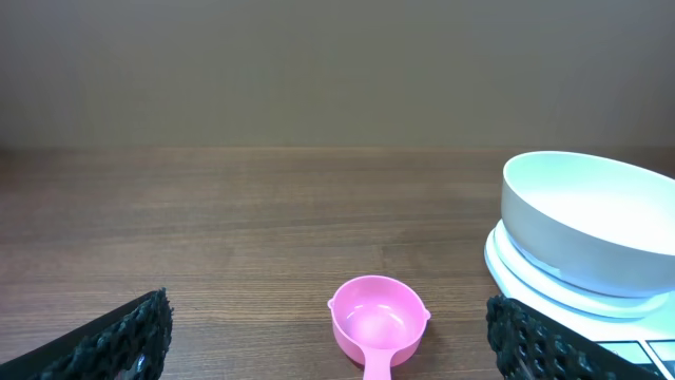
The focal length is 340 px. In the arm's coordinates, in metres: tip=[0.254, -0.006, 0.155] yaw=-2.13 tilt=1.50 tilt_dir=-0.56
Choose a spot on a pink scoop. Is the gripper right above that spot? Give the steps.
Pink scoop: at (381, 315)
Where the gripper would land: below the image
Error right in the image ≈ 0.039 m
Error up in the image ≈ 0.133 m
Image right, in the arm's axes = (cos(yaw), sin(yaw)) = (cos(-2.13), sin(-2.13)) = (-0.531, -0.848)
Image up, in the arm's axes = (-sin(yaw), cos(yaw)) = (0.848, -0.531)
Move = error right × image right + error up × image up = 0.039 × (-0.531, -0.848) + 0.133 × (0.848, -0.531) = (0.092, -0.104) m
Target = tip + move = (0.254, -0.006) + (0.092, -0.104) = (0.346, -0.110) m
Length of the move = √(0.092² + (-0.104)²) = 0.139 m
Lined up (within 0.02 m)? 0.139 ≥ 0.02, so no
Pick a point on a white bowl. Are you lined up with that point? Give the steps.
White bowl: at (589, 205)
Where the gripper would land: below the image
Error right in the image ≈ 0.268 m
Error up in the image ≈ 0.242 m
Image right, in the arm's axes = (cos(yaw), sin(yaw)) = (cos(-2.13), sin(-2.13)) = (-0.531, -0.848)
Image up, in the arm's axes = (-sin(yaw), cos(yaw)) = (0.848, -0.531)
Move = error right × image right + error up × image up = 0.268 × (-0.531, -0.848) + 0.242 × (0.848, -0.531) = (0.063, -0.356) m
Target = tip + move = (0.254, -0.006) + (0.063, -0.356) = (0.317, -0.362) m
Length of the move = √(0.063² + (-0.356)²) = 0.362 m
Lined up (within 0.02 m)? 0.362 ≥ 0.02, so no
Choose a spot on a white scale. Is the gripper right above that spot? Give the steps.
White scale: at (629, 323)
Where the gripper would land: below the image
Error right in the image ≈ 0.234 m
Error up in the image ≈ 0.117 m
Image right, in the arm's axes = (cos(yaw), sin(yaw)) = (cos(-2.13), sin(-2.13)) = (-0.531, -0.848)
Image up, in the arm's axes = (-sin(yaw), cos(yaw)) = (0.848, -0.531)
Move = error right × image right + error up × image up = 0.234 × (-0.531, -0.848) + 0.117 × (0.848, -0.531) = (-0.025, -0.261) m
Target = tip + move = (0.254, -0.006) + (-0.025, -0.261) = (0.229, -0.267) m
Length of the move = √((-0.025)² + (-0.261)²) = 0.262 m
Lined up (within 0.02 m)? 0.262 ≥ 0.02, so no
